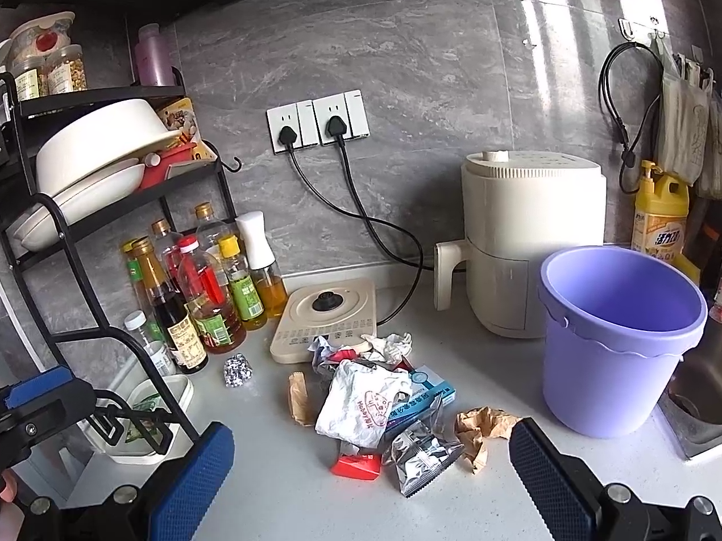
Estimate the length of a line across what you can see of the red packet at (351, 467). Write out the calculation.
Actual size ≈ 5.1 cm
Endpoints: (331, 467), (381, 467)
Apparent size = 381 − 331 = 50 px
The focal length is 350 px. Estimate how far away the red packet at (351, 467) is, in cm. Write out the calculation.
Depth = focal length × actual size ÷ apparent size = 350 × 5.1 ÷ 50 = 35.7 cm
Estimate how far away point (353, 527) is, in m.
0.297
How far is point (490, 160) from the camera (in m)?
0.418
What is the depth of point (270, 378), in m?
0.513
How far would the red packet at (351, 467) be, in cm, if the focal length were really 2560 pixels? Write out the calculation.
Depth = focal length × actual size ÷ apparent size = 2560 × 5.1 ÷ 50 = 261.1 cm
